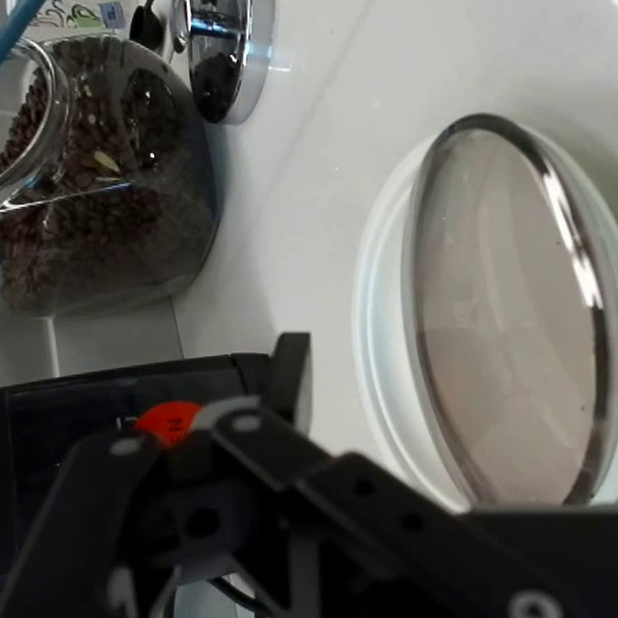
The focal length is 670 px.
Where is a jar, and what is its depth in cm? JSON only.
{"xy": [71, 234], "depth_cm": 46.0}
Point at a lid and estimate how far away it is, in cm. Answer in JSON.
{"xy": [511, 318], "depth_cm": 22.4}
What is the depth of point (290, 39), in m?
0.389
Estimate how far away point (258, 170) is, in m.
0.438
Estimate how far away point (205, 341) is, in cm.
54.5
